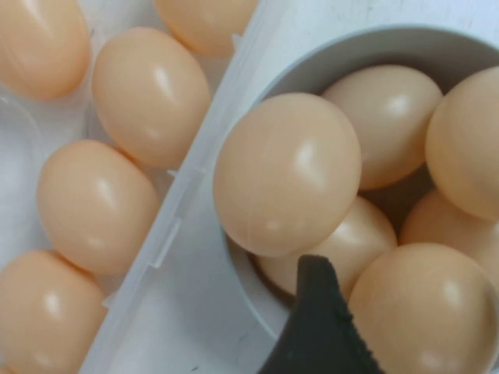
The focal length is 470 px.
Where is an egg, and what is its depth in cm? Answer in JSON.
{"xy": [287, 172], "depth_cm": 13.1}
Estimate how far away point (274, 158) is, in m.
0.132
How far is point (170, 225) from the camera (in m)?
0.159
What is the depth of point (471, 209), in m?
0.141
